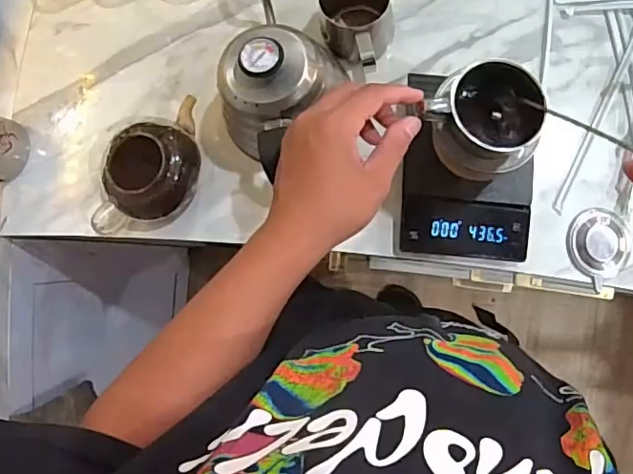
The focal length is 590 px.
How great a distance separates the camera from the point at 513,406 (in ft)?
1.048

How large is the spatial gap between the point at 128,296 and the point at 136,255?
7.5 centimetres

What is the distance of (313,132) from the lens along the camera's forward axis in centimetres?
41.0

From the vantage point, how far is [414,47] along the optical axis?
60.7 cm

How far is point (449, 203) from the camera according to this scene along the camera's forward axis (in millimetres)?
573

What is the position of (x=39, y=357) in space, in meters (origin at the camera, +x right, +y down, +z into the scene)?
(-0.389, 0.150, 0.745)

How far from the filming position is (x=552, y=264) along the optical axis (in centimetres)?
57.7

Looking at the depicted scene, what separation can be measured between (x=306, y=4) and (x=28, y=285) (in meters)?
0.485

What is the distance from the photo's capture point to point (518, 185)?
1.833 ft

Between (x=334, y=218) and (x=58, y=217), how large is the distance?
0.387 metres

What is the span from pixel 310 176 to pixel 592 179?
351 mm

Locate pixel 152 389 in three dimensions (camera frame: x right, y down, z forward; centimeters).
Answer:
(-10.5, 9.4, 35.6)

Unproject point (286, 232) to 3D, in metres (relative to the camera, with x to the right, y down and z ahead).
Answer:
(-0.020, -0.003, 0.403)

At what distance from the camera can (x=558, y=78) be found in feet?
1.925

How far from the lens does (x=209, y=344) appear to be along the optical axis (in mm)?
374

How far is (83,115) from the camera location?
2.086 ft
